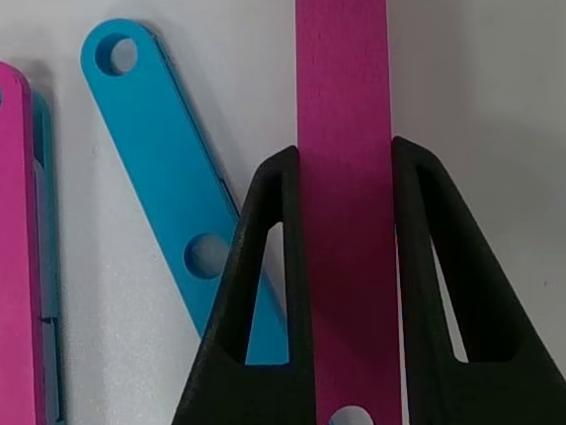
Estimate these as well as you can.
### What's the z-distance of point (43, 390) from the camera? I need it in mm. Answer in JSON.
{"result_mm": 145}

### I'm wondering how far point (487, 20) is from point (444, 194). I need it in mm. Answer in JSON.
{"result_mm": 51}

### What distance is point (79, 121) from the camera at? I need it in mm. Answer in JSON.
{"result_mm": 156}

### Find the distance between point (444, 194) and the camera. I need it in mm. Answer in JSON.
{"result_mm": 114}

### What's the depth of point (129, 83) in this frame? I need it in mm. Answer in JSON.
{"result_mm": 147}

